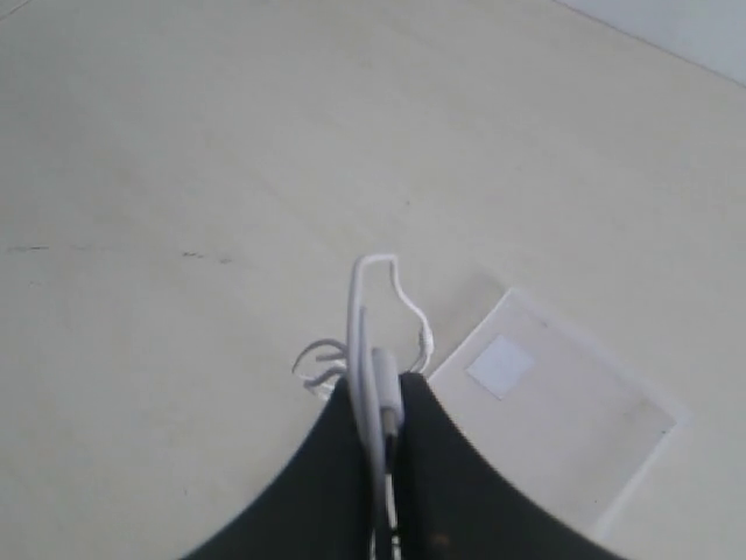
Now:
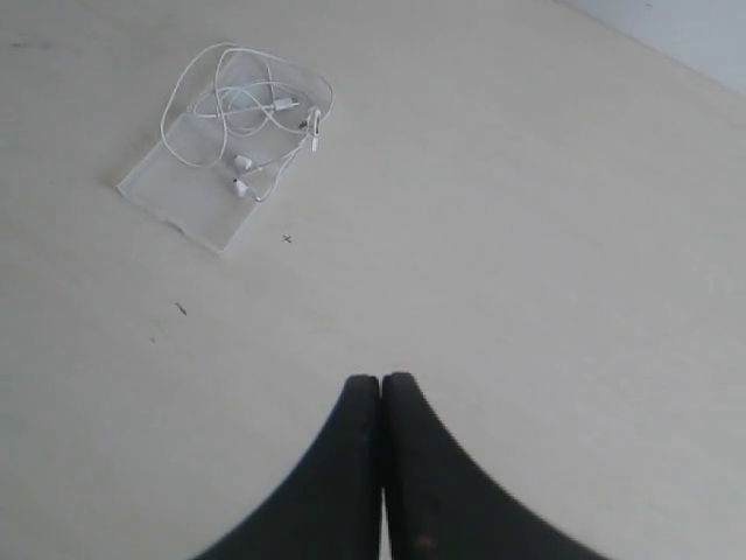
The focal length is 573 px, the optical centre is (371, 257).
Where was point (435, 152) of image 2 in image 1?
out of view
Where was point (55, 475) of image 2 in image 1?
out of view
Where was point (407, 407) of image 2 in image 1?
on the gripper
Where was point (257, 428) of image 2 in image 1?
out of view
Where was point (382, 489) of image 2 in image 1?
on the gripper
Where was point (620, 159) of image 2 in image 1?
out of view
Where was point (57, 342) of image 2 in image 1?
out of view
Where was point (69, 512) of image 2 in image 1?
out of view
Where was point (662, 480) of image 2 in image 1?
out of view
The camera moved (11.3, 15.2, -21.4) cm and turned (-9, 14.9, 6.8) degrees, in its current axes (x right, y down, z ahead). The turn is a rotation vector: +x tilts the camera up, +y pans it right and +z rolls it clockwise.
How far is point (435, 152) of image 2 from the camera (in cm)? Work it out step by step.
In image 1: out of view, so can't triangulate
Estimated depth ≈ 55.1 cm
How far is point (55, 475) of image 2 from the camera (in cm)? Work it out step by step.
In image 1: out of view, so can't triangulate
Estimated depth ≈ 43.0 cm
